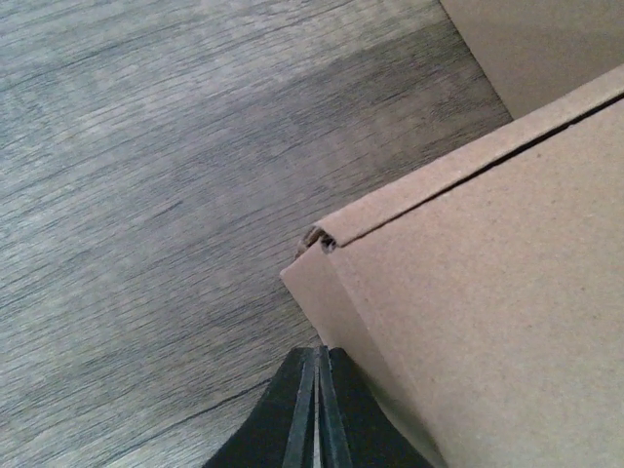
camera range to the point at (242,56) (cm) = 13
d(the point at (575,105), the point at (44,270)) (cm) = 13
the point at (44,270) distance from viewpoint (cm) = 11
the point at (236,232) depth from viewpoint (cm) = 12
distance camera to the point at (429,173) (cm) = 6
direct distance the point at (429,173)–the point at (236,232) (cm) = 7
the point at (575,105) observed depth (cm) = 7
